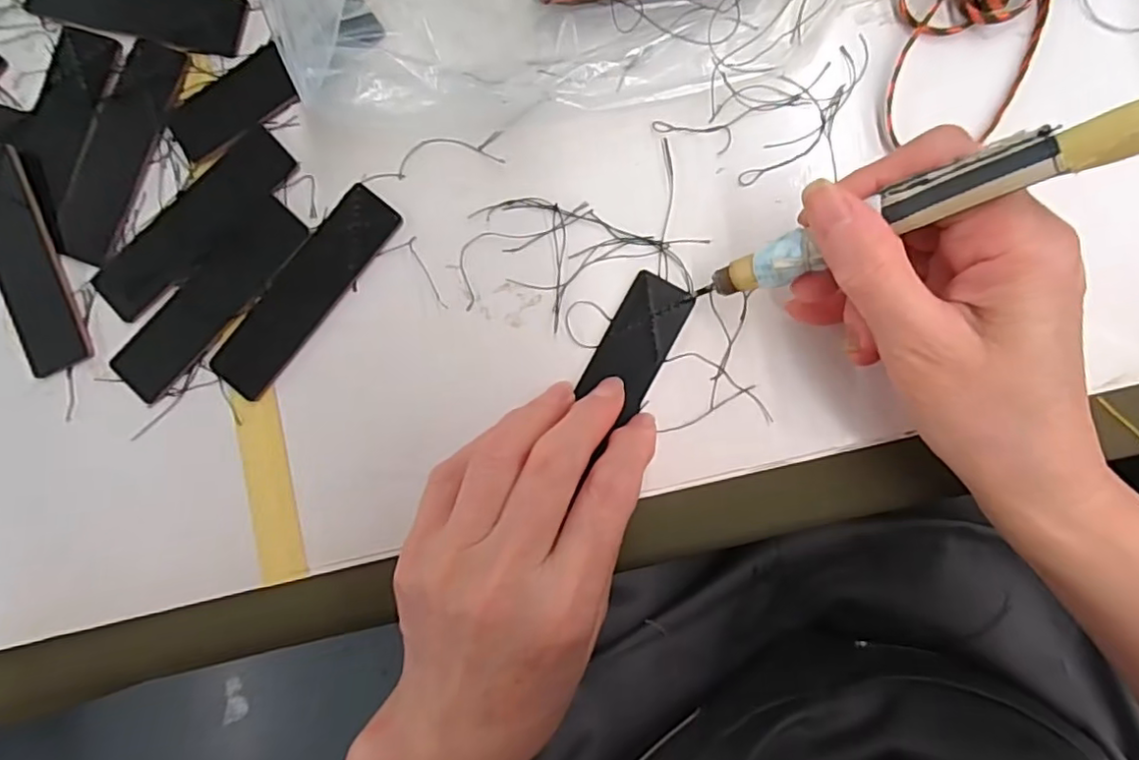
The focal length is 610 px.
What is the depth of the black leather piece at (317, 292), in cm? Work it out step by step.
Endpoints: (380, 199), (229, 386)
True span ≈ 9.5 cm
Span in the image = √((380 − 229)² + (386 − 199)²) = 240 px
Distance = focal length × true span ÷ span in the image = 610 × 9.5 ÷ 240 = 24.1 cm
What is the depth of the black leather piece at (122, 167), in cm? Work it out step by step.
Endpoints: (162, 45), (73, 259)
True span ≈ 9.5 cm
Span in the image = √((162 − 73)² + (259 − 45)²) = 232 px
Distance = focal length × true span ÷ span in the image = 610 × 9.5 ÷ 232 = 25.0 cm
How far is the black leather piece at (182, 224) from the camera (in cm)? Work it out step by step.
Endpoints: (110, 305), (279, 143)
True span ≈ 9.4 cm
Span in the image = √((279 − 110)² + (305 − 143)²) = 234 px
Distance = focal length × true span ÷ span in the image = 610 × 9.4 ÷ 234 = 24.5 cm
